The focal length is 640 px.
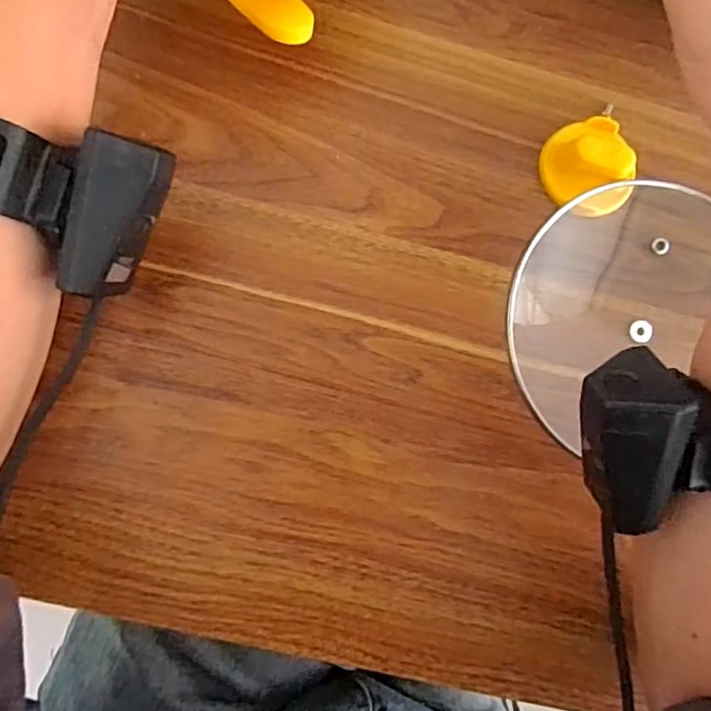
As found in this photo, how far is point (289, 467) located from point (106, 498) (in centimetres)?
9.2

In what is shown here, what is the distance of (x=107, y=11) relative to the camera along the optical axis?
27.5cm

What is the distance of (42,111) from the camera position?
26.3cm

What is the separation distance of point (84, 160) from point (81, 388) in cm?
12.3

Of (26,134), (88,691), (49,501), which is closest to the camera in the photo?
(26,134)

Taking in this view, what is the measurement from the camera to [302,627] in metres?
0.332

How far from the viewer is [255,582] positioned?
1.090ft

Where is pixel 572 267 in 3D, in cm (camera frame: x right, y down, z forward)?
(12.2, -5.0, 35.4)

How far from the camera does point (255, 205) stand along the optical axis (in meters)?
0.345

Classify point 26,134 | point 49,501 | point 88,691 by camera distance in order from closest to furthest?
point 26,134
point 49,501
point 88,691

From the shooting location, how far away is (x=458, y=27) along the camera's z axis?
363 millimetres

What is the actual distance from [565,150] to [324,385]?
0.602 feet

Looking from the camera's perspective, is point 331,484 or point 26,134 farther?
point 331,484

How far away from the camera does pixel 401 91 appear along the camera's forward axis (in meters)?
0.355

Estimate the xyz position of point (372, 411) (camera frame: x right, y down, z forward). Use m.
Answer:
(0.009, 0.029, 0.341)

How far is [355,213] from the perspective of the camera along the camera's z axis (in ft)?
1.145

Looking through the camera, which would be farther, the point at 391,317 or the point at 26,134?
the point at 391,317

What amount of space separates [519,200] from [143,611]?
294 millimetres

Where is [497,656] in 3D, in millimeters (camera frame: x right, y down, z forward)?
(75, 158, 335)

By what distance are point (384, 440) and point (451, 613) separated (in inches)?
3.84

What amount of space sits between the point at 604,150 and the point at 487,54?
0.087 meters

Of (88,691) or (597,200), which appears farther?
(88,691)

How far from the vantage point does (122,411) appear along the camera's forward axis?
33.6cm
